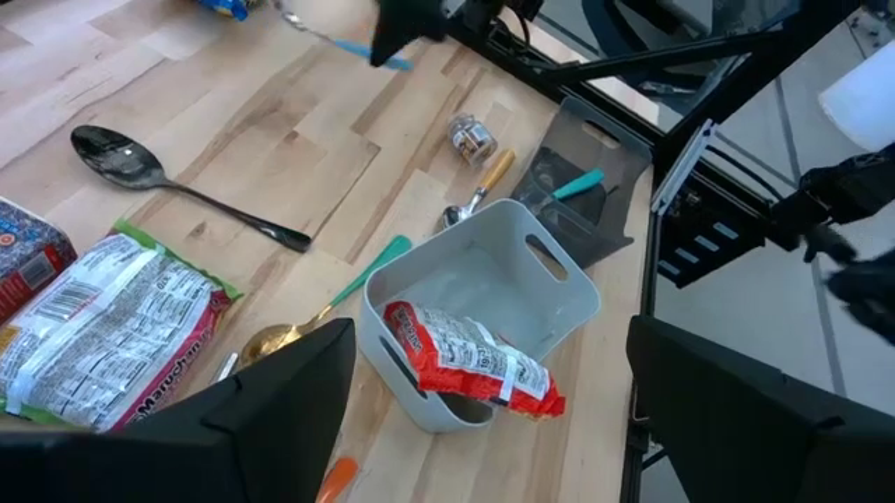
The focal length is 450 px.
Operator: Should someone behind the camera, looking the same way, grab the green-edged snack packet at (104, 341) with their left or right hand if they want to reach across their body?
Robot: right
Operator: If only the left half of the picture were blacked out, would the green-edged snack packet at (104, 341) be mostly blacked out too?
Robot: yes
